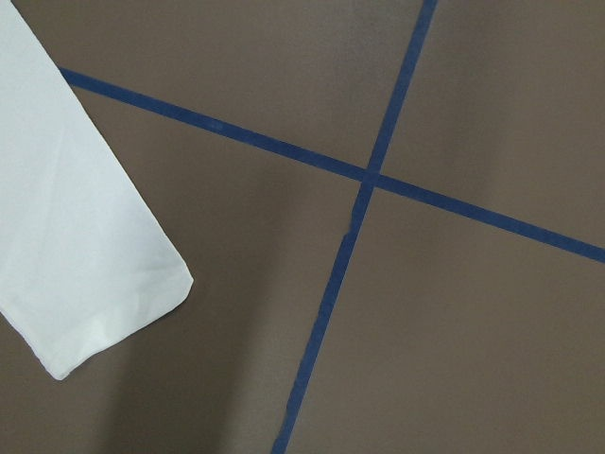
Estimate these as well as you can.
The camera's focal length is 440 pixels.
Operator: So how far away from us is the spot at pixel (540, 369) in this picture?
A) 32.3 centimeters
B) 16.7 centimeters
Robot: A
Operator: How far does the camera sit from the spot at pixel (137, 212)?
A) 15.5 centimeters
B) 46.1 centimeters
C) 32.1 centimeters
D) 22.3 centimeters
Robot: C
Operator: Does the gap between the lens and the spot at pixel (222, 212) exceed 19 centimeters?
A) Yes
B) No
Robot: A
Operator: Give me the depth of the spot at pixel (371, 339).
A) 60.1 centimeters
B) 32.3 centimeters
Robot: B
